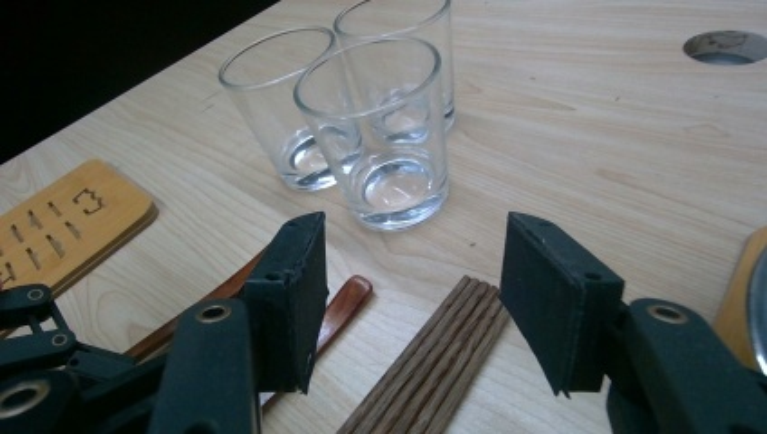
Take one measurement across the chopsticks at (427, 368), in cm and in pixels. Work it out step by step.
True size ≈ 3.1 cm
Opposite edges: (405, 350), (462, 397)
Size in the image = √((462 − 405)² + (397 − 350)²) = 74 px
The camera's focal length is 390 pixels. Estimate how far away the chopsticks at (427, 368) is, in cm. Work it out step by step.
Distance from the camera = focal length × true size / size in the image = 390 × 3.1 / 74 = 16.3 cm
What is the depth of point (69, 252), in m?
0.276
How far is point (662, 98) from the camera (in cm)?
25.4
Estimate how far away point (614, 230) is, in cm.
19.7
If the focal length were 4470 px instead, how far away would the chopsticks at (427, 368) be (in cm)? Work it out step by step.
Distance from the camera = focal length × true size / size in the image = 4470 × 3.1 / 74 = 187.3 cm
